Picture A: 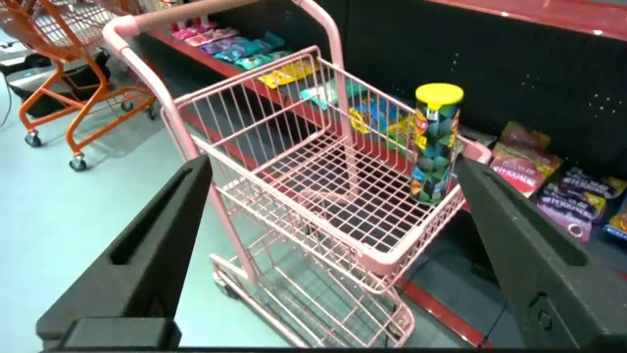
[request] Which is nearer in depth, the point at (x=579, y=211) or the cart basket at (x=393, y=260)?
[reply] Of the point at (x=579, y=211) and the cart basket at (x=393, y=260), the shallower in depth is the cart basket at (x=393, y=260).
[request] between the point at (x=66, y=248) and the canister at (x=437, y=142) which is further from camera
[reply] Comparing the canister at (x=437, y=142) and the point at (x=66, y=248), the more distant object is the point at (x=66, y=248).
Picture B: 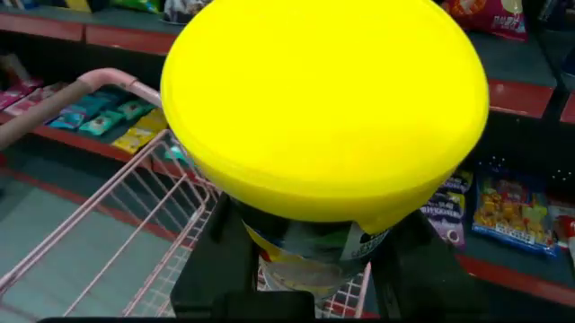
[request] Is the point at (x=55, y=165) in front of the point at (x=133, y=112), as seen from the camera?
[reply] No.
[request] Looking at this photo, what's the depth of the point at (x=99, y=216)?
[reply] Measured from the camera, the point at (x=99, y=216) is 1.452 m away.
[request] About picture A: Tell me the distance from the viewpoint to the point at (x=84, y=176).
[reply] The point at (x=84, y=176) has a depth from the camera of 1.637 m.
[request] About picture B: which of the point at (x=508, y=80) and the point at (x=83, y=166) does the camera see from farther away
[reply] Of the point at (x=508, y=80) and the point at (x=83, y=166), the more distant from the viewpoint is the point at (x=83, y=166).
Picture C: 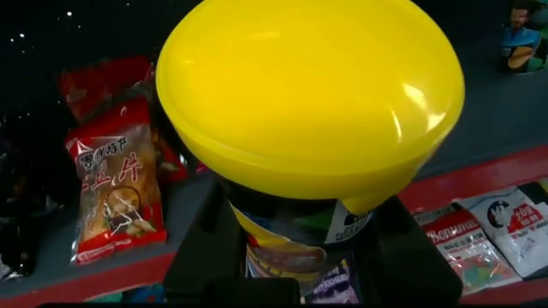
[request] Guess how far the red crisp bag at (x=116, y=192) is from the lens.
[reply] The camera is separated from the red crisp bag at (x=116, y=192) by 0.442 m.
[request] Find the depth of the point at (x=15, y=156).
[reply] The point at (x=15, y=156) is at a depth of 0.543 m.
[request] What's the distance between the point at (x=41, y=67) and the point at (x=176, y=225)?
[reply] The point at (x=41, y=67) and the point at (x=176, y=225) are 0.435 m apart.
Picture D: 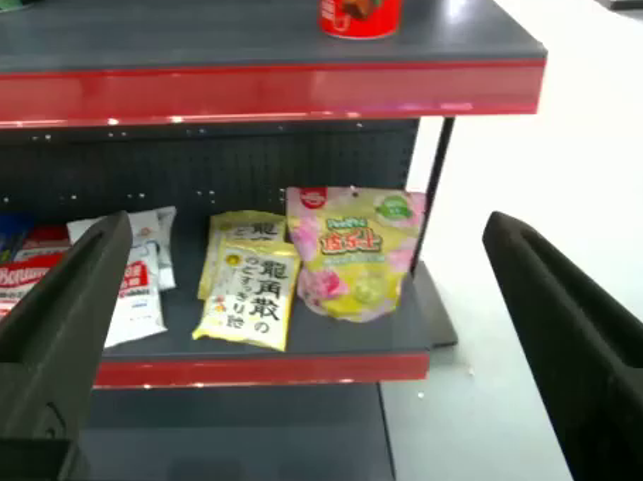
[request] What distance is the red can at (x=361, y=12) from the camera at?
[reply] The camera's distance to the red can at (x=361, y=12) comes out to 0.355 m.
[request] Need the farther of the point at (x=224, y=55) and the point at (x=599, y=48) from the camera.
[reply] Comparing the point at (x=224, y=55) with the point at (x=599, y=48), the object at greater depth is the point at (x=599, y=48).
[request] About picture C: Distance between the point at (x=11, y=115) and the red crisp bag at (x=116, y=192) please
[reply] The actual distance between the point at (x=11, y=115) and the red crisp bag at (x=116, y=192) is close to 0.391 m.
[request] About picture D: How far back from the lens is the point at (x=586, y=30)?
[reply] The point at (x=586, y=30) is at a depth of 2.782 m.
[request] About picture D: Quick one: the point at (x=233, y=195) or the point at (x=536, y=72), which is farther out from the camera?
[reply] Of the point at (x=536, y=72) and the point at (x=233, y=195), the more remote from the camera is the point at (x=233, y=195).
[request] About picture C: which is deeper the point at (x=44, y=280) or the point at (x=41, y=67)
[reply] Of the two, the point at (x=44, y=280) and the point at (x=41, y=67), the farther is the point at (x=41, y=67).
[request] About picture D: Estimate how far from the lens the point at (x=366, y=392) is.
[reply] The depth of the point at (x=366, y=392) is 1.048 m.
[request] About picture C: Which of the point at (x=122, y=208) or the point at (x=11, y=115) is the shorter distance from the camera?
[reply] In the comparison between the point at (x=122, y=208) and the point at (x=11, y=115), the closer to the camera is the point at (x=122, y=208).
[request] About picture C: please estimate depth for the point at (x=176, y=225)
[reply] The camera sees the point at (x=176, y=225) at a depth of 0.436 m.
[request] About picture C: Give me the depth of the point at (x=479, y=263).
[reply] The estimated depth of the point at (x=479, y=263) from the camera is 0.597 m.
